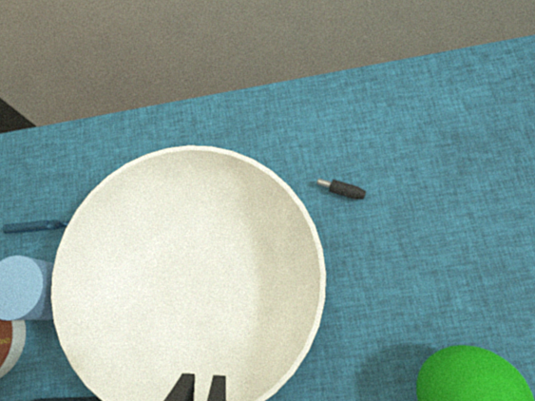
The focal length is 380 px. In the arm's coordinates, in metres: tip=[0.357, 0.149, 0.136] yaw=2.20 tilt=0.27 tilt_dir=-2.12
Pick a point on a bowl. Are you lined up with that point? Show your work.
Bowl: pixel (188, 281)
Spot straight below the gripper: (244, 351)
Offset right in the image ≈ -0.047 m
Offset up in the image ≈ 0.046 m
Image right, in the arm's axes = (cos(yaw), sin(yaw)) = (cos(2.20), sin(2.20)) = (-0.589, 0.808)
Image up, in the arm's axes = (-sin(yaw), cos(yaw)) = (-0.808, -0.589)
Move = offset right × image right + offset up × image up = -0.047 × (-0.589, 0.808) + 0.046 × (-0.808, -0.589) = (-0.009, -0.065) m
Goal = tip + move = (0.357, 0.149) + (-0.009, -0.065) = (0.348, 0.084) m
Length of the move = √((-0.009)² + (-0.065)²) = 0.066 m
Lined up (within 0.02 m)? 0.066 ≥ 0.02, so no
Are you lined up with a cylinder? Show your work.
Cylinder: pixel (20, 289)
Spot straight below the gripper: (244, 351)
Offset right in the image ≈ -0.154 m
Offset up in the image ≈ 0.032 m
Image right, in the arm's axes = (cos(yaw), sin(yaw)) = (cos(2.20), sin(2.20)) = (-0.589, 0.808)
Image up, in the arm's axes = (-sin(yaw), cos(yaw)) = (-0.808, -0.589)
Move = offset right × image right + offset up × image up = -0.154 × (-0.589, 0.808) + 0.032 × (-0.808, -0.589) = (0.065, -0.143) m
Goal = tip + move = (0.357, 0.149) + (0.065, -0.143) = (0.422, 0.006) m
Length of the move = √(0.065² + (-0.143)²) = 0.157 m
Lined up (within 0.02 m)? 0.157 ≥ 0.02, so no
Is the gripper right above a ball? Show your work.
Ball: pixel (475, 398)
Spot straight below the gripper: (244, 351)
Offset right in the image ≈ 0.128 m
Offset up in the image ≈ -0.011 m
Image right, in the arm's axes = (cos(yaw), sin(yaw)) = (cos(2.20), sin(2.20)) = (-0.589, 0.808)
Image up, in the arm's axes = (-sin(yaw), cos(yaw)) = (-0.808, -0.589)
Move = offset right × image right + offset up × image up = 0.128 × (-0.589, 0.808) + (-0.011) × (-0.808, -0.589) = (-0.067, 0.110) m
Goal = tip + move = (0.357, 0.149) + (-0.067, 0.110) = (0.290, 0.259) m
Length of the move = √((-0.067)² + 0.110²) = 0.129 m
Lined up (within 0.02 m)? 0.129 ≥ 0.02, so no
